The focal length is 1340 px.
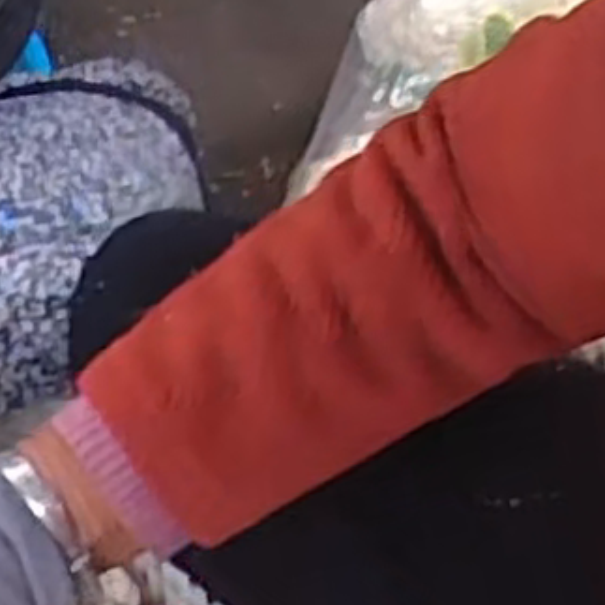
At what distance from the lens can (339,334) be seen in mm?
433

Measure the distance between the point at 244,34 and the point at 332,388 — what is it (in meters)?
0.921

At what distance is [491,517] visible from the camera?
1.689ft

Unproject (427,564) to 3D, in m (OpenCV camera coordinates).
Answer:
(0.046, 0.096, 0.517)

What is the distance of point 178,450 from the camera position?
42.8 centimetres

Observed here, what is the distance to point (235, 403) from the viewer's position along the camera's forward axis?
0.431 meters

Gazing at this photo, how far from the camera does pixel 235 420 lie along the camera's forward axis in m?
0.431

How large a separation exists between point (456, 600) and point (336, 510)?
53 millimetres

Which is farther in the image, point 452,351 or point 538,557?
point 538,557

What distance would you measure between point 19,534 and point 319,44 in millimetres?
921

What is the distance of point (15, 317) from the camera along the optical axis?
65.9cm

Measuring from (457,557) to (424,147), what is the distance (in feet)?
0.536

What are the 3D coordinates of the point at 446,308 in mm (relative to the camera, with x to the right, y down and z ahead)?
(45, 1, 429)

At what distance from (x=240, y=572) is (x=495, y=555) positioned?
9.6 cm

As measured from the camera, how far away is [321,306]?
1.430 feet

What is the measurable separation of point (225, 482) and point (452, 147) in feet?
0.424

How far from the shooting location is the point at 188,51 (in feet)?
4.159

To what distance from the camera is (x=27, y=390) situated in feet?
2.201

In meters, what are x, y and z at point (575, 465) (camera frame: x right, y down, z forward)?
(0.099, 0.059, 0.511)
